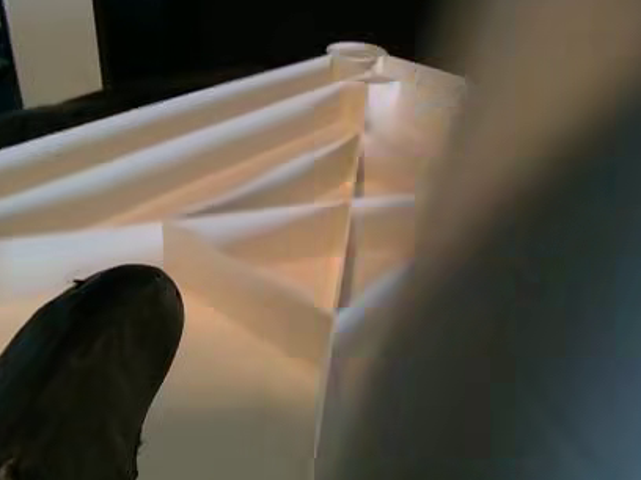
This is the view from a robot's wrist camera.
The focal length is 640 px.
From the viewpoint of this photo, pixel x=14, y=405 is 6.5 centimetres away.
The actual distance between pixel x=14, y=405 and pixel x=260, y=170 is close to 25.4 centimetres.
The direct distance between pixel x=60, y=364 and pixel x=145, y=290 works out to 1.9 centimetres.
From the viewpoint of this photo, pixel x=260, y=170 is 31.4 centimetres away.
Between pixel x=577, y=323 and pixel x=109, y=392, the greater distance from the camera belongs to pixel x=577, y=323.
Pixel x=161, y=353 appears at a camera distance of 8.8 centimetres.
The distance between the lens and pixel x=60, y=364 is 7.1 centimetres.
